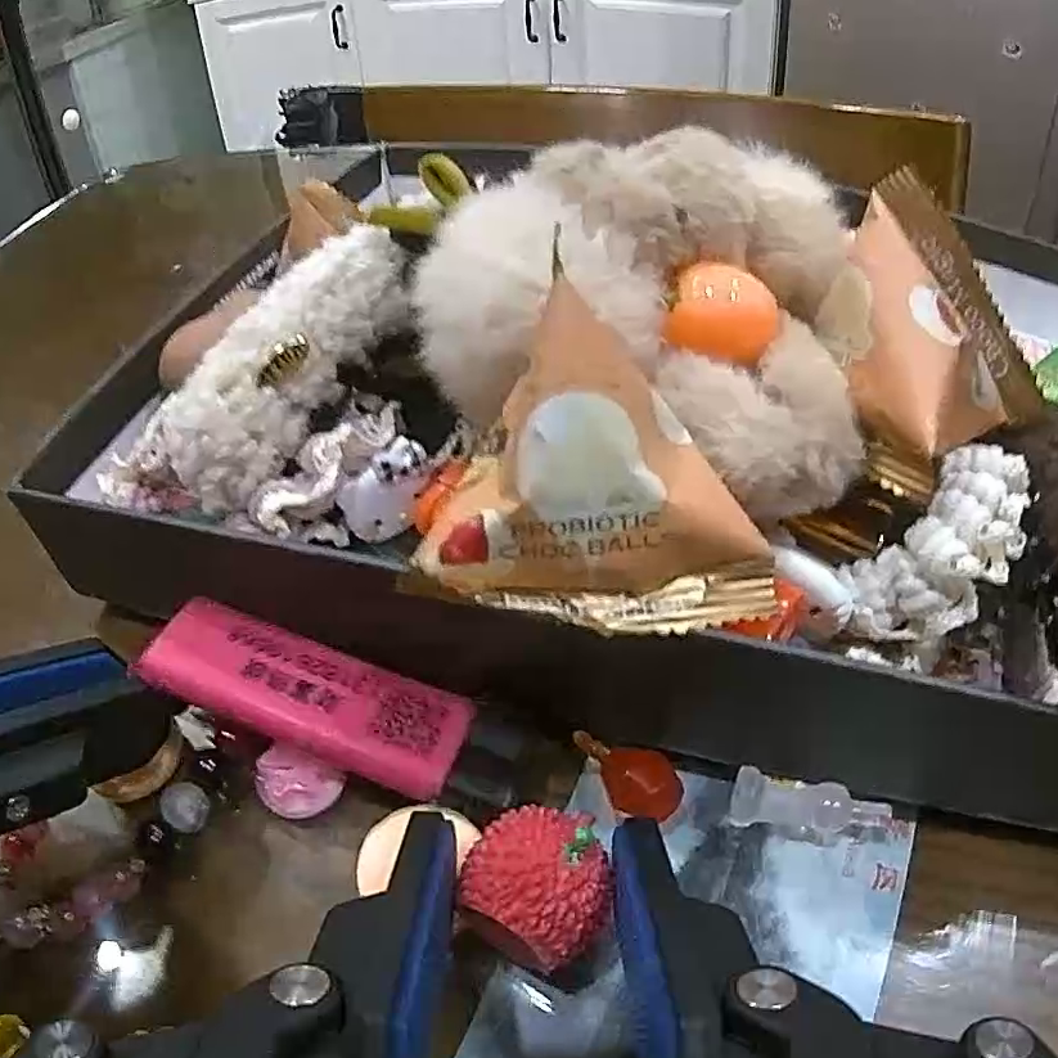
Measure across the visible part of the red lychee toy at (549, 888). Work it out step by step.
True size ~ 2.2 cm
Opposite edges: (479, 841), (603, 924)
Apparent size = sqrt((603 - 479)**2 + (924 - 841)**2) = 149 px
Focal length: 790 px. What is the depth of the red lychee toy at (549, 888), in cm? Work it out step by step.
Depth = focal length * true size / apparent size = 790 * 2.2 / 149 = 11.7 cm
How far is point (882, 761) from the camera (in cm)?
12.9
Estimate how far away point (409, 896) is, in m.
0.09
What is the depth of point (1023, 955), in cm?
12.3
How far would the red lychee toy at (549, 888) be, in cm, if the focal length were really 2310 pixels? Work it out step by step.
Depth = focal length * true size / apparent size = 2310 * 2.2 / 149 = 34.1 cm
